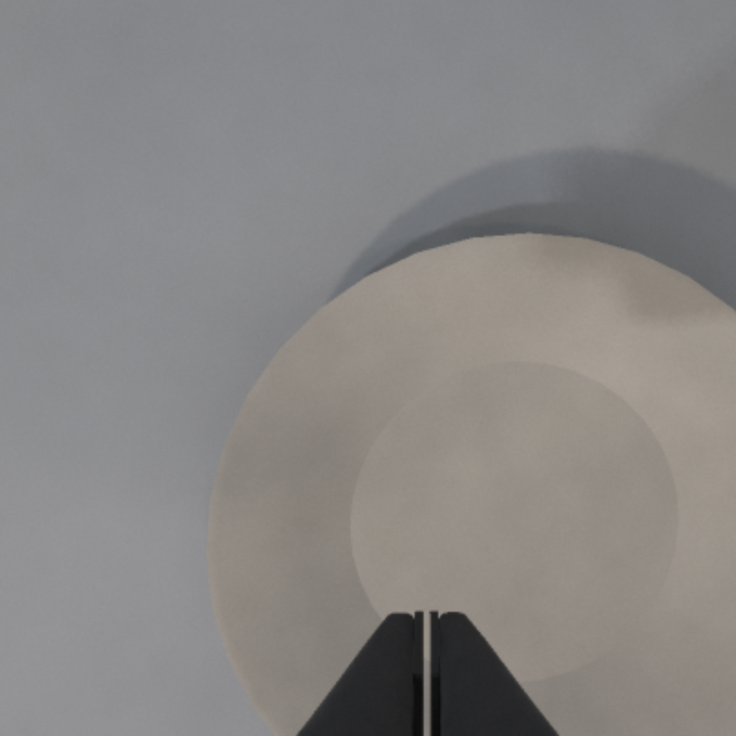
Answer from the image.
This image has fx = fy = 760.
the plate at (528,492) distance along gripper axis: 124 mm
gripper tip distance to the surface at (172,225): 164 mm
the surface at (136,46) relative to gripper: 89 mm to the left / 122 mm up / 126 mm forward
